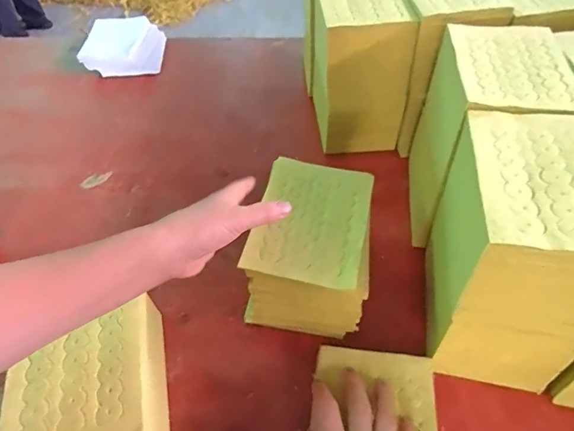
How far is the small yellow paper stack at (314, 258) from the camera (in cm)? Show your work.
Endpoints: (307, 162), (307, 333)
Real size ~ 20.0 cm
Size in the image = 333 - 162 = 171 px
Focal length ~ 400 px
Depth = focal length * real size / size in the image = 400 * 20.0 / 171 = 46.8 cm
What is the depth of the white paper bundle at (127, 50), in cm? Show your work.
Endpoints: (77, 54), (165, 48)
Real size ~ 18.9 cm
Size in the image = sqrt((165 - 77)**2 + (54 - 48)**2) = 88 px
Depth = focal length * real size / size in the image = 400 * 18.9 / 88 = 85.9 cm
